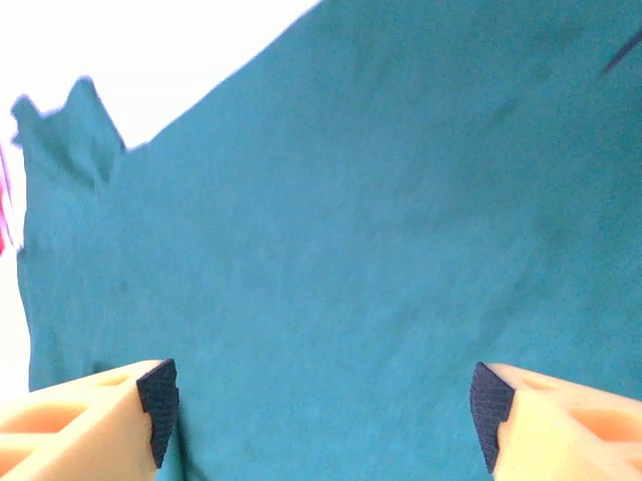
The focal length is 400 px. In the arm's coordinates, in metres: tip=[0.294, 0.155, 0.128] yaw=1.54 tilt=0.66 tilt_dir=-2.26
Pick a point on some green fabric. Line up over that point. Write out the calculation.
Green fabric: pixel (395, 205)
Going straight down, the gripper lands at: (448, 293)
Error right in the image ≈ -0.027 m
Error up in the image ≈ 0.042 m
Image right, in the arm's axes = (cos(yaw), sin(yaw)) = (cos(1.54), sin(1.54)) = (0.031, 1.000)
Image up, in the arm's axes = (-sin(yaw), cos(yaw)) = (-1.000, 0.031)
Move = error right × image right + error up × image up = -0.027 × (0.031, 1.000) + 0.042 × (-1.000, 0.031) = (-0.043, -0.026) m
Goal = tip + move = (0.294, 0.155) + (-0.043, -0.026) = (0.251, 0.129) m
Distance to move = √((-0.043)² + (-0.026)²) = 0.050 m
Lined up to begin with (within 0.02 m)? 0.050 ≥ 0.02, so no
